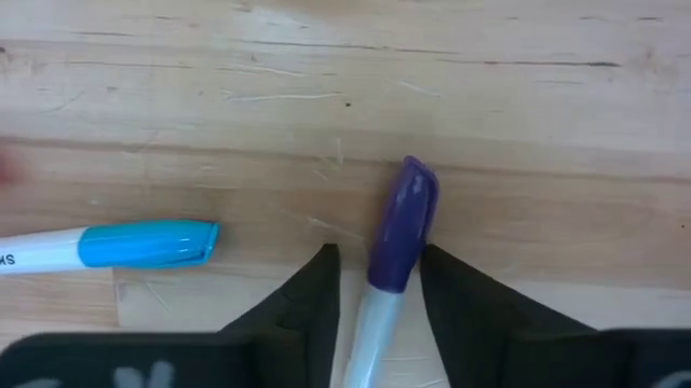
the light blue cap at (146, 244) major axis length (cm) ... 3.8
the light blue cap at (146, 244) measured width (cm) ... 1.3
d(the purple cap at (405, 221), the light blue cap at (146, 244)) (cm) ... 7.3
